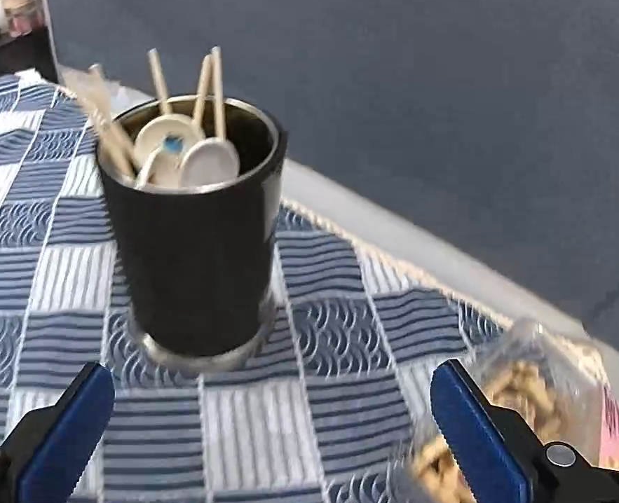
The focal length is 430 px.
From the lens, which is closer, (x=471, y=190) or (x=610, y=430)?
(x=610, y=430)

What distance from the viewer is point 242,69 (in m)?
0.426

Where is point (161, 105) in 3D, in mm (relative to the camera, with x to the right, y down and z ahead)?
(-90, -91, 244)

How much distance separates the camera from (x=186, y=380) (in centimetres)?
29.0

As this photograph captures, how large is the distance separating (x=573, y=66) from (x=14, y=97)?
2.337ft

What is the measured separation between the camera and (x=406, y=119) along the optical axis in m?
0.353

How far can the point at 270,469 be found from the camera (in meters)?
0.254

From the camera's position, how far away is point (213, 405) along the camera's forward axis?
28.0cm

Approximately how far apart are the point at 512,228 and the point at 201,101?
27.2 centimetres

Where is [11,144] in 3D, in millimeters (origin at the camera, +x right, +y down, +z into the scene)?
(-388, -142, 456)

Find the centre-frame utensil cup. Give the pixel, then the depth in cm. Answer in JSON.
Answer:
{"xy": [197, 245], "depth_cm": 21.3}

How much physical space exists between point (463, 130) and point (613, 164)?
12.7 centimetres

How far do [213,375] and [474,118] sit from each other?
27.9 cm

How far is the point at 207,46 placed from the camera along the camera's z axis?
1.418 feet

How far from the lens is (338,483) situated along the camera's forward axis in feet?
0.828

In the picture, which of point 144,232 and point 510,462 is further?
point 144,232

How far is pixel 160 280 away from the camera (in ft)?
0.764

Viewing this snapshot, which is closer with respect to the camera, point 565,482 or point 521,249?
point 565,482
